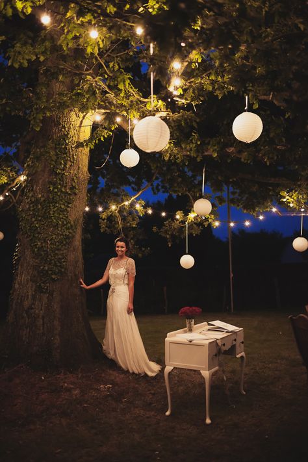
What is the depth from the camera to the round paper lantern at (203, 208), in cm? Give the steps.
Edge pixels: (193, 207), (212, 207)
Physical span parallel to the image plane ~ 31.5 cm
Span in the image = 212 - 193 = 19 px
Focal length ~ 470 px
Depth = focal length * physical span / span in the image = 470 * 31.5 / 19 = 779.2 cm
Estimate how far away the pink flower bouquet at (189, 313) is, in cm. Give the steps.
Edge pixels: (178, 312), (201, 313)
Physical span parallel to the image plane ~ 24.4 cm
Span in the image = sqrt((201 - 178)**2 + (313 - 312)**2) = 23 px
Depth = focal length * physical span / span in the image = 470 * 24.4 / 23 = 498.6 cm
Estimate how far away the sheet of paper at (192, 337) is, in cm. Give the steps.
Edge pixels: (177, 337), (206, 336)
Physical span parallel to the image plane ~ 30.3 cm
Span in the image = sqrt((206 - 177)**2 + (337 - 336)**2) = 29 px
Depth = focal length * physical span / span in the image = 470 * 30.3 / 29 = 491.1 cm
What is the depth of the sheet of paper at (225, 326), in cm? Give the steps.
Edge pixels: (208, 324), (242, 329)
Physical span parallel to the image plane ~ 39.9 cm
Span in the image = sqrt((242 - 208)**2 + (329 - 324)**2) = 34 px
Depth = focal length * physical span / span in the image = 470 * 39.9 / 34 = 551.6 cm
